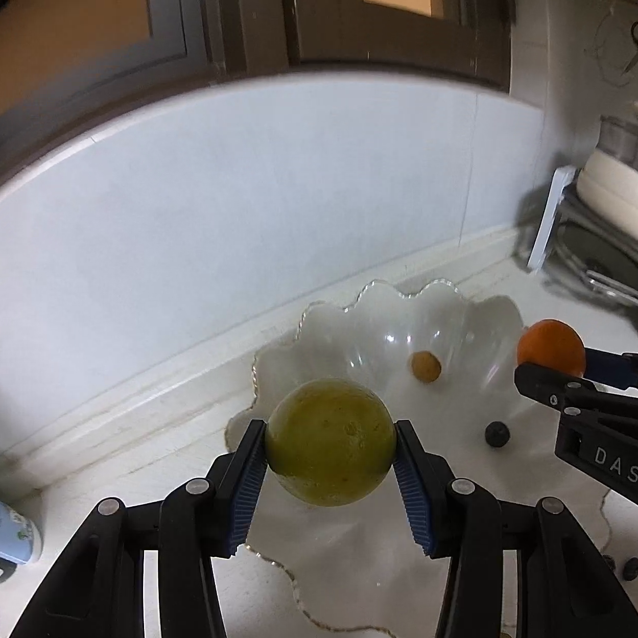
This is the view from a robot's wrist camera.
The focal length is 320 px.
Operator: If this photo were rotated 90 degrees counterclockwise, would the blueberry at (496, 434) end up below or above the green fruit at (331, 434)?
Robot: above
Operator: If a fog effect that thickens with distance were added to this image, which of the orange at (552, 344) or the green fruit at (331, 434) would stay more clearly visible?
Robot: the green fruit
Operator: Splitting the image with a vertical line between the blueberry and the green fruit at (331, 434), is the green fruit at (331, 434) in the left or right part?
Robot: left
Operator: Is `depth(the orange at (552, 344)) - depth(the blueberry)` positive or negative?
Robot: negative
